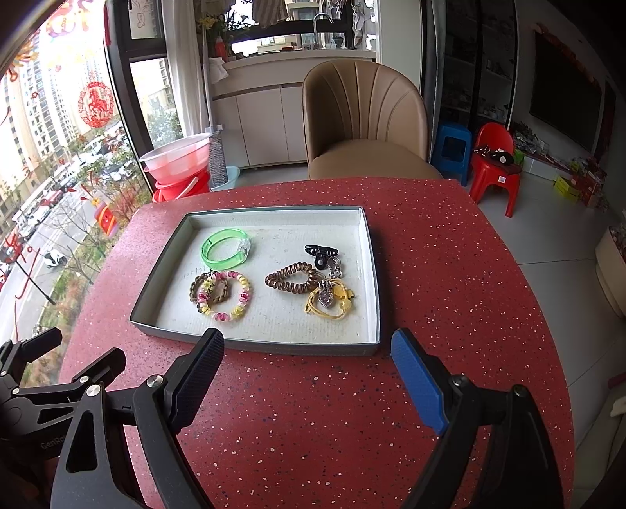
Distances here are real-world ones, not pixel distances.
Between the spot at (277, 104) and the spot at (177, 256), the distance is 1390 mm.
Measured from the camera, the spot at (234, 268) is 322 mm away.
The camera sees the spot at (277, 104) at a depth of 1284 mm.
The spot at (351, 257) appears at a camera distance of 323 mm.
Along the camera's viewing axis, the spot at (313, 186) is 457 mm out.
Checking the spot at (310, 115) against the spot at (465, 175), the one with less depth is the spot at (310, 115).
